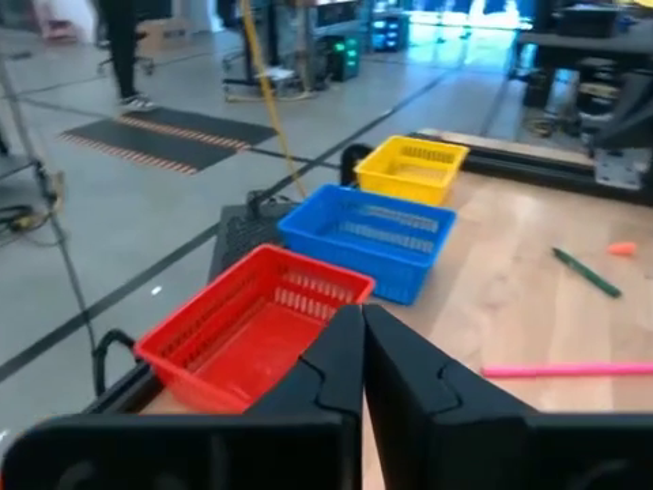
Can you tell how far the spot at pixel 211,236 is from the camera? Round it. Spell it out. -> Two hundred fifteen centimetres.
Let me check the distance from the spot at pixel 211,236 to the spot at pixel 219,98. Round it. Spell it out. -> Two hundred fifty-three centimetres.
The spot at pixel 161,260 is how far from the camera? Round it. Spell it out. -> One hundred ninety-seven centimetres.
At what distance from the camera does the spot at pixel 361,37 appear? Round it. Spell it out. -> Five hundred twelve centimetres.
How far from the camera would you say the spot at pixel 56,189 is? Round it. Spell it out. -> Two hundred fifty centimetres.
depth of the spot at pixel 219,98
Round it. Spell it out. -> Four hundred twenty-three centimetres.
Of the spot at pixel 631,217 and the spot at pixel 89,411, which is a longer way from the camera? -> The spot at pixel 631,217.
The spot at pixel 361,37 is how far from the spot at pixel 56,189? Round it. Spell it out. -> Three hundred eighty-eight centimetres.
